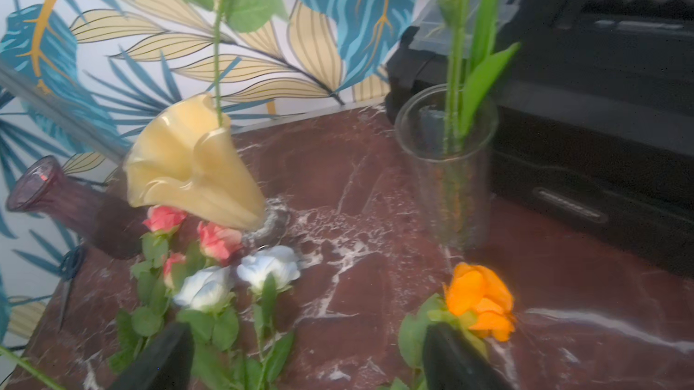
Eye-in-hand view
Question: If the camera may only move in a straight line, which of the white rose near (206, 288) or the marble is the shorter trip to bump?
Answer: The marble

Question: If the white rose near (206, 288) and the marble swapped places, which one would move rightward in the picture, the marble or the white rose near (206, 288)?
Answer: The white rose

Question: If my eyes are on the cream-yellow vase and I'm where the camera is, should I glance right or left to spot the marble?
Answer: Right

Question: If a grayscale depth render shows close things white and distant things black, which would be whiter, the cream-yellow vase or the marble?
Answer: The marble

